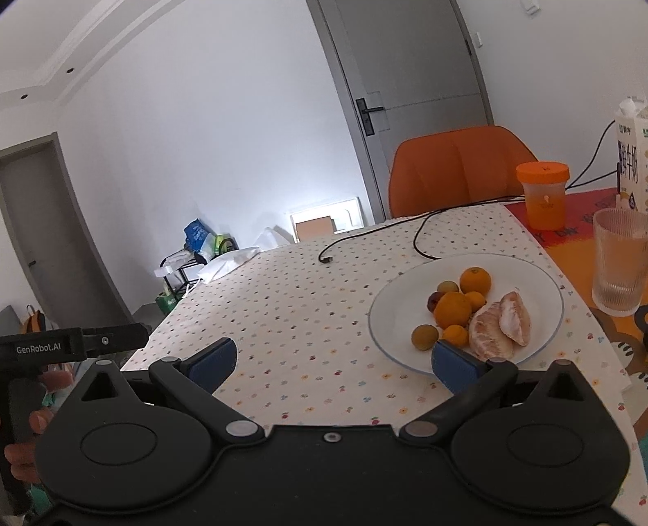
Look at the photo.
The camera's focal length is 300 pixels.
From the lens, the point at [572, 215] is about forty-three centimetres away.
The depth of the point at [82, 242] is two hundred fifteen centimetres.
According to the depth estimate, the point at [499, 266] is thirty-three centimetres from the camera.
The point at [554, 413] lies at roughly five centimetres from the camera.
